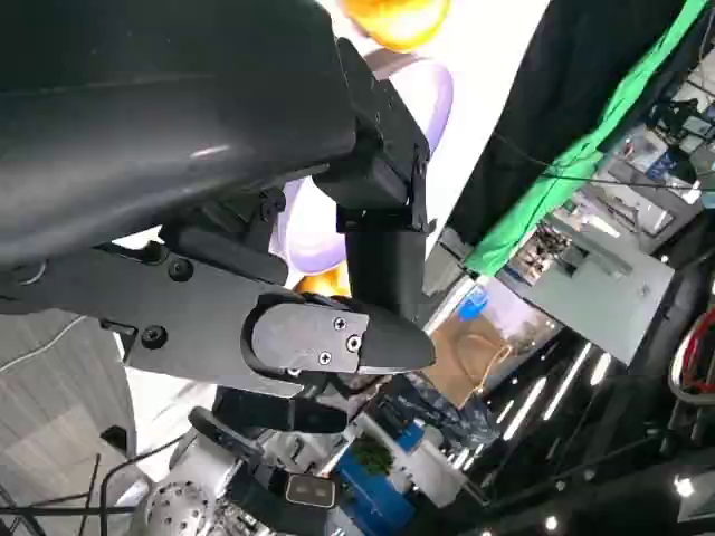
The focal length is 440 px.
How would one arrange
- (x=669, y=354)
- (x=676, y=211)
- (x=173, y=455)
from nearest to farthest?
(x=173, y=455), (x=669, y=354), (x=676, y=211)

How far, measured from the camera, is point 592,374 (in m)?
4.884

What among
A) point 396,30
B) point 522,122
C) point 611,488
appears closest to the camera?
point 396,30

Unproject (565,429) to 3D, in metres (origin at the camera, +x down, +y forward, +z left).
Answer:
(1.784, 4.856, -2.248)

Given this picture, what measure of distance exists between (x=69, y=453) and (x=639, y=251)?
87.81 inches

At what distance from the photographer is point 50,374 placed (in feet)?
4.333

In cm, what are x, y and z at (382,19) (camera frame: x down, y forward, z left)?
(-12.6, 21.9, -1.0)

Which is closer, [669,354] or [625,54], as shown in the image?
[625,54]

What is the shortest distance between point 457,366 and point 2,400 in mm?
1355

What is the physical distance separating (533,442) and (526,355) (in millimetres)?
1562

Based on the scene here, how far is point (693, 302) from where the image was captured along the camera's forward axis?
166.59 inches

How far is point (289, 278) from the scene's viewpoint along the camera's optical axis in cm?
42.3

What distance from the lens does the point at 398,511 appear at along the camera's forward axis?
6072 millimetres

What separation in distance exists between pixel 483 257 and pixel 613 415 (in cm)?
386.8

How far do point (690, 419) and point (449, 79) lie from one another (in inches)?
172.51

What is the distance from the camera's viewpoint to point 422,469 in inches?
242.21

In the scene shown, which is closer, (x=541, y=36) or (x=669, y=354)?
(x=541, y=36)

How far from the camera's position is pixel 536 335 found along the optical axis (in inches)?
250.18

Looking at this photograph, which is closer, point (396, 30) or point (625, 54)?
point (396, 30)

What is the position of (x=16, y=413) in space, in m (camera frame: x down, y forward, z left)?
(0.438, 1.315, 1.050)

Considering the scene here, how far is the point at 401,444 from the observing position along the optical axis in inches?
247.07

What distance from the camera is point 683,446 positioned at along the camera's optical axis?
11.432ft

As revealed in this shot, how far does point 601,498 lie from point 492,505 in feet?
5.653
